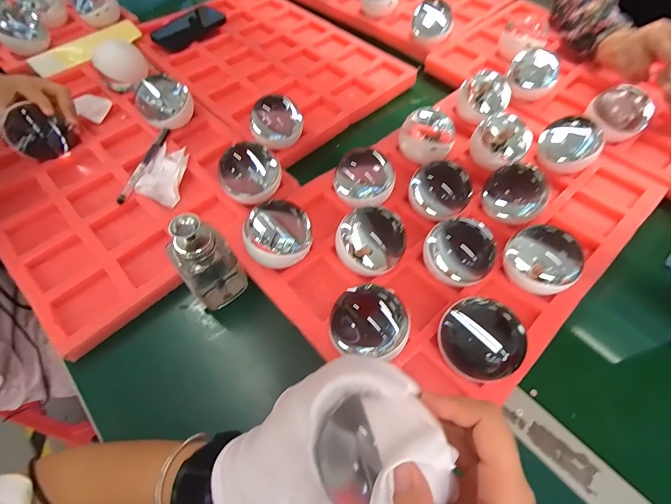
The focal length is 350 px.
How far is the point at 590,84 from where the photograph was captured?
62.8cm

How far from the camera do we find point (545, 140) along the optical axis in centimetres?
48.6

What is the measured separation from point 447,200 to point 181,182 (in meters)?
0.355

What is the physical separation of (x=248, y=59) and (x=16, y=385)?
0.687 metres

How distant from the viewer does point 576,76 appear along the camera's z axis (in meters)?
0.618

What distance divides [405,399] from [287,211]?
0.254 meters

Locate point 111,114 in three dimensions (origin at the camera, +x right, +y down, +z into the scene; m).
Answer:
(-0.366, -0.224, 0.574)

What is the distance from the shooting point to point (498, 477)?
0.182 metres

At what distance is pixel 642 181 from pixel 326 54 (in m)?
0.556

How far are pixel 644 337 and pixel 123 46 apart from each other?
87.9 centimetres

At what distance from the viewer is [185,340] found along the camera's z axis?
0.397 m

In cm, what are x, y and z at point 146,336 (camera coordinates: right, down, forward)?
(-21.2, 9.5, 39.6)

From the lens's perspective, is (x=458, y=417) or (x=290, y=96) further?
(x=290, y=96)

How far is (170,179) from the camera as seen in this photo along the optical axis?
1.566ft

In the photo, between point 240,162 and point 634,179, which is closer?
point 240,162

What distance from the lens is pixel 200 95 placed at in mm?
607

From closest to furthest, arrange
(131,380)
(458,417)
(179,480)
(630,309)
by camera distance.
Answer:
(458,417) → (179,480) → (131,380) → (630,309)

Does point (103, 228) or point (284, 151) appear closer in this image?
point (103, 228)

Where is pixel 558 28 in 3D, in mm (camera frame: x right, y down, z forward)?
(441, -442, 695)

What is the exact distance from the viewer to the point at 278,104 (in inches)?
19.94

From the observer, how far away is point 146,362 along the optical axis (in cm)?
38.3

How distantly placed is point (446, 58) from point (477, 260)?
459 millimetres

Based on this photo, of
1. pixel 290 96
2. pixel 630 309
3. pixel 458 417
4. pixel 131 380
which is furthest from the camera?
pixel 290 96
